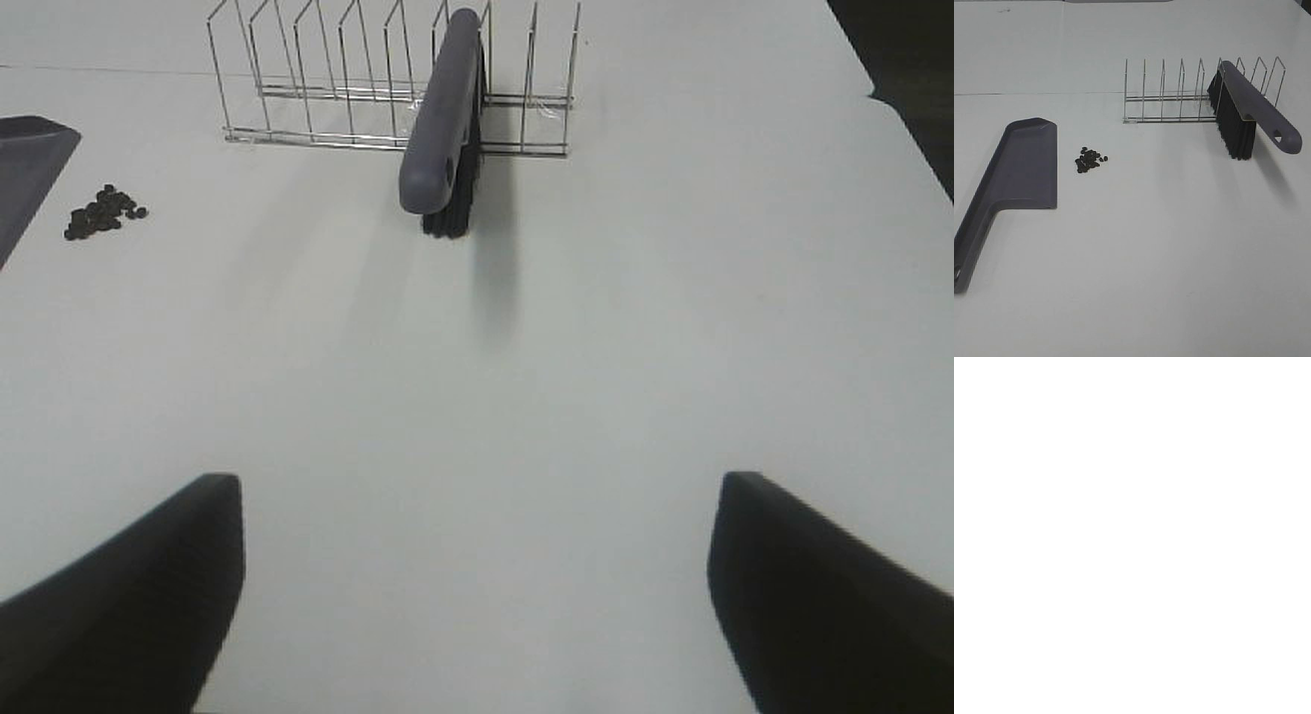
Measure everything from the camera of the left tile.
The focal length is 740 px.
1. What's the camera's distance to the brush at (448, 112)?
44.8 centimetres.
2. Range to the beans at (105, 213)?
58.4 centimetres.
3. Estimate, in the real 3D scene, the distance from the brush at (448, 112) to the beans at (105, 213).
30.7 centimetres.
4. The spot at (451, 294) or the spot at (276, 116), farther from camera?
The spot at (276, 116).
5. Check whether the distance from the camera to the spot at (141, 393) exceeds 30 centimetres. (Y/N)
Y.
